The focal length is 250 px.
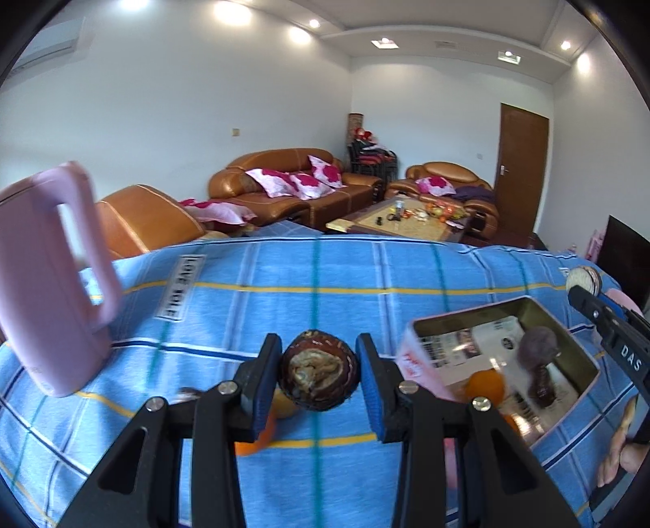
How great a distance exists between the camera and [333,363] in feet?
0.326

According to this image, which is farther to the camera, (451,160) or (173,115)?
(451,160)

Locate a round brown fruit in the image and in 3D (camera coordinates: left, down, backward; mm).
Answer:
[319,376], at (-1, 40, -96)

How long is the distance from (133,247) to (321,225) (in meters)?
1.650

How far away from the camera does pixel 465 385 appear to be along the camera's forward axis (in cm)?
16.9

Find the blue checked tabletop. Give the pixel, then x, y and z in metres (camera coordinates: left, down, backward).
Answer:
[284, 309], at (0.033, 0.032, -0.251)

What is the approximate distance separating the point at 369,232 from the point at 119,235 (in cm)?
128.3

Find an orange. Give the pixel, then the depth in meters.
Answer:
(486,384), 0.155 meters

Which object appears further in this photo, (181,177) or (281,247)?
(181,177)

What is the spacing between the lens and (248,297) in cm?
25.6

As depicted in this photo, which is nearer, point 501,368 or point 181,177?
point 501,368

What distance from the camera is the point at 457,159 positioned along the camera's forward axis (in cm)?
317.1

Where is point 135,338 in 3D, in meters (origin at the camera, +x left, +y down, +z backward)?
(0.197, 0.066, -0.211)

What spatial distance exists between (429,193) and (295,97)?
2.168 m

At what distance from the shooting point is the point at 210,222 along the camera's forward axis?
1214mm

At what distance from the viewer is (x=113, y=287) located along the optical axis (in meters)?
0.173

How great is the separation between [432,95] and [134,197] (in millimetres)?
4259

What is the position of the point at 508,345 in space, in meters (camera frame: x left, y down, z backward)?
(-0.226, 0.079, -0.223)

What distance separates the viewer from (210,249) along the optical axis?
11.77 inches

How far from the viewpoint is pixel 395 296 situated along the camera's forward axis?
268 mm
